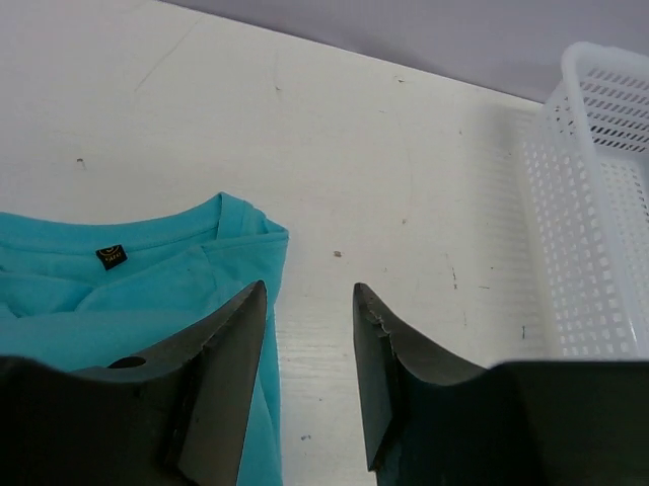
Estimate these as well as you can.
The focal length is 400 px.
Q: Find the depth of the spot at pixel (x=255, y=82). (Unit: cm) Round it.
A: approximately 35 cm
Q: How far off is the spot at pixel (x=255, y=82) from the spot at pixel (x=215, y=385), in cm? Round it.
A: approximately 33 cm
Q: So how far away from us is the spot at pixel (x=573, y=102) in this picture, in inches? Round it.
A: approximately 13 in
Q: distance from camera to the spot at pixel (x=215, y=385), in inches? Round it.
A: approximately 3 in
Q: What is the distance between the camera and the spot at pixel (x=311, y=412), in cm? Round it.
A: approximately 29 cm
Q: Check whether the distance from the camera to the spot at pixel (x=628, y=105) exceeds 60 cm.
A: no
